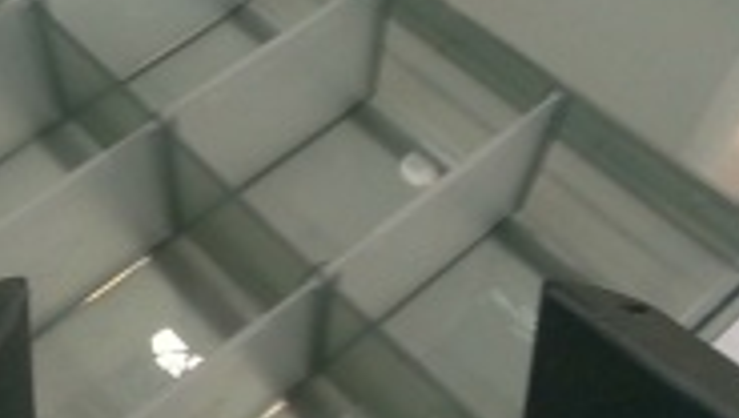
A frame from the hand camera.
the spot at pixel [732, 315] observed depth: 165 mm
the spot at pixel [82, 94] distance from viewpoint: 204 mm
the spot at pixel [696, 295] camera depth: 209 mm
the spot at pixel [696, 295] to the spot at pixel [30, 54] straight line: 161 mm
